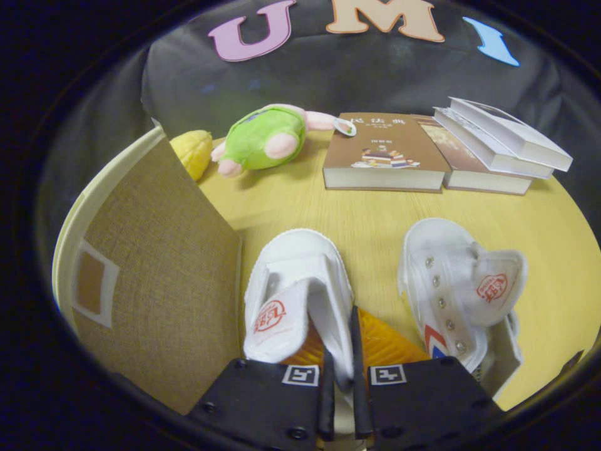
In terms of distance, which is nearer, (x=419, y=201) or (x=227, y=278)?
(x=227, y=278)

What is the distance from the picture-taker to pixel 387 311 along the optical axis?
0.16 m

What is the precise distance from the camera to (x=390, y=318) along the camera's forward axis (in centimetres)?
15.4

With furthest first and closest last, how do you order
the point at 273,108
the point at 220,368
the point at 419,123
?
the point at 419,123
the point at 273,108
the point at 220,368

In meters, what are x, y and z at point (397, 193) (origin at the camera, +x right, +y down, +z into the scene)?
(0.132, -0.053, 0.258)

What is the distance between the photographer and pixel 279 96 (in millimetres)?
573

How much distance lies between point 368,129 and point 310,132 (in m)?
0.15

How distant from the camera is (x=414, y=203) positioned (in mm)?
240

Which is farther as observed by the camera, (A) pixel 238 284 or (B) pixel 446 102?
(B) pixel 446 102

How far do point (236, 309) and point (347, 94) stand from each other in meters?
0.71

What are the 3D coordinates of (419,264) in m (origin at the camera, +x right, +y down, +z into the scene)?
(0.092, 0.035, 0.138)

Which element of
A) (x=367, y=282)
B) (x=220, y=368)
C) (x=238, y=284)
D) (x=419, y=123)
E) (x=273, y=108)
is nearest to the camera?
(x=220, y=368)

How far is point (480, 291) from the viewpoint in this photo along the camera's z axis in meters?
0.08

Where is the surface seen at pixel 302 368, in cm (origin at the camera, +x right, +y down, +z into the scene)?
(-0.4, 6.6, 6.5)

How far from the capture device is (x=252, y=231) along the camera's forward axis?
264mm

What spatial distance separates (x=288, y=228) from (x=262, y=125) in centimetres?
17.8

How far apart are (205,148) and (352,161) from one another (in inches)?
12.52

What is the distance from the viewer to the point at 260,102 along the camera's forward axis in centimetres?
59.6

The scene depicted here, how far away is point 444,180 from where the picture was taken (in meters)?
0.24

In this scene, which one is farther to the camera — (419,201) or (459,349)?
(419,201)

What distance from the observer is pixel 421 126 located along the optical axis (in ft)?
1.07

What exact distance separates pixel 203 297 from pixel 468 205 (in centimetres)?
33.7

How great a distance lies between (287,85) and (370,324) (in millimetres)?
746
